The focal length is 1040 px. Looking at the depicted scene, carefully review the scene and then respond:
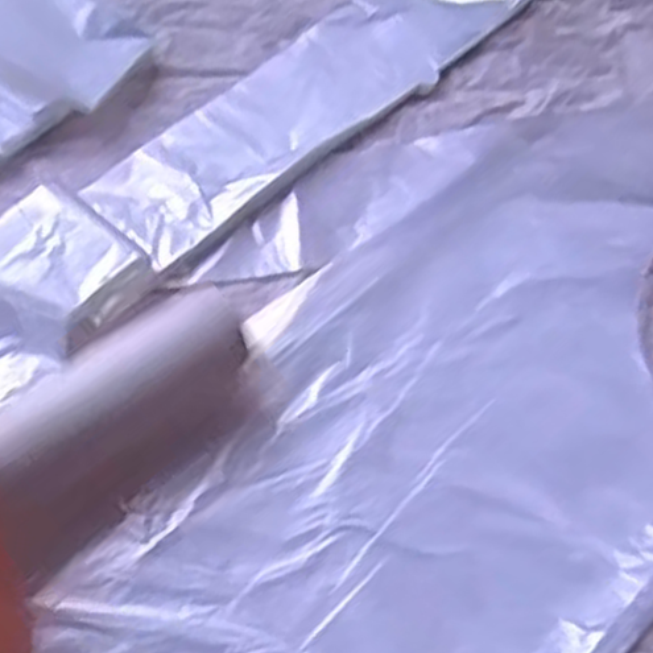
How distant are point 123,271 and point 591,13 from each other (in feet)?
0.99

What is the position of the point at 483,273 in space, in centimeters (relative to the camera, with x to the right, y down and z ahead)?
(7.0, -2.3, 47.3)

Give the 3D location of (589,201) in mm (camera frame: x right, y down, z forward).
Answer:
(122, -58, 499)

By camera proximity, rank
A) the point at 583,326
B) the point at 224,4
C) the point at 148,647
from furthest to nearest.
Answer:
the point at 224,4 > the point at 583,326 > the point at 148,647

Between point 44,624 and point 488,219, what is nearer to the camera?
point 44,624

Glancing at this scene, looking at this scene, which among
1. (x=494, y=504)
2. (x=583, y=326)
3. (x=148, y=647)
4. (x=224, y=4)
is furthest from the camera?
(x=224, y=4)

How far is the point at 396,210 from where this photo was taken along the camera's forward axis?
1.609 ft

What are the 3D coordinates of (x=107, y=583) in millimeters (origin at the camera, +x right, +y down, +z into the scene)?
(-83, 97, 380)

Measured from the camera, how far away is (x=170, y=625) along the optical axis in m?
0.37

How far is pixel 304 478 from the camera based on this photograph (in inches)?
16.21

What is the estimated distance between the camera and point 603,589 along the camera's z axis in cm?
39.6

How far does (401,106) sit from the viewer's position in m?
0.54

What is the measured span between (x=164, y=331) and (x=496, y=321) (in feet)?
0.49

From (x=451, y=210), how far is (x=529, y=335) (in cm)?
7.3

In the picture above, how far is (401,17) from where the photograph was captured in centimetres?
55.7

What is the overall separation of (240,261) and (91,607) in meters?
0.17

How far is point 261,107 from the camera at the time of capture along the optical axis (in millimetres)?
518

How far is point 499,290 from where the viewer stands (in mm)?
468

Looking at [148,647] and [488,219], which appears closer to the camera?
[148,647]

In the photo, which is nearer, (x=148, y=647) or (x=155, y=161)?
(x=148, y=647)

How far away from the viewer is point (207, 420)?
0.41m

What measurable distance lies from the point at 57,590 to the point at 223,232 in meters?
0.18

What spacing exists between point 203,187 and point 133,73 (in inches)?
3.22
